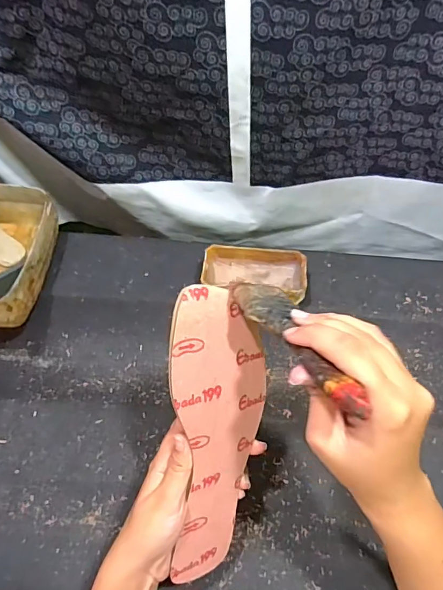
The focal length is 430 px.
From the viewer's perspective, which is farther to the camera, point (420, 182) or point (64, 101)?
point (420, 182)

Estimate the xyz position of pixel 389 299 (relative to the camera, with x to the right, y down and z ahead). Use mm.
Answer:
(217, 7, 541)

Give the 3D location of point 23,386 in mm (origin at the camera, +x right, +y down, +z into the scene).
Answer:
(-229, 109, 514)

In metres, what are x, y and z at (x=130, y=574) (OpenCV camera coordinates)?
(-0.067, 0.210, 0.317)

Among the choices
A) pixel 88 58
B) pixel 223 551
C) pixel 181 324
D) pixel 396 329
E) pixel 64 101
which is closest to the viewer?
pixel 181 324

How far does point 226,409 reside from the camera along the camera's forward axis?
1.082 ft

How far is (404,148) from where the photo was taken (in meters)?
0.666

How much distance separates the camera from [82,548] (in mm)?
406

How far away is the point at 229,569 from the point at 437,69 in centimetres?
64.0

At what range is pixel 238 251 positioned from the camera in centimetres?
54.9

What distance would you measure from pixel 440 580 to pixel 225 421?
0.173m

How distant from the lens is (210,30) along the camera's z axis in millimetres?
531

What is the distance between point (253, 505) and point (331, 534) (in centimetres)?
8.0

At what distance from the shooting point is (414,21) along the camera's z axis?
524mm

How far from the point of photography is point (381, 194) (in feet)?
2.464

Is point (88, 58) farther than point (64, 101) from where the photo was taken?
No

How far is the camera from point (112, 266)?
575mm

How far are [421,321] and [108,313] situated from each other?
15.62 inches

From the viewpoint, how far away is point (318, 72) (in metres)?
0.562

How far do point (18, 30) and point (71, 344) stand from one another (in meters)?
0.402

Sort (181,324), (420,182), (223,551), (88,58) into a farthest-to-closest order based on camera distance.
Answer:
1. (420,182)
2. (88,58)
3. (223,551)
4. (181,324)

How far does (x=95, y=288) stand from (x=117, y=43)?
0.301 metres
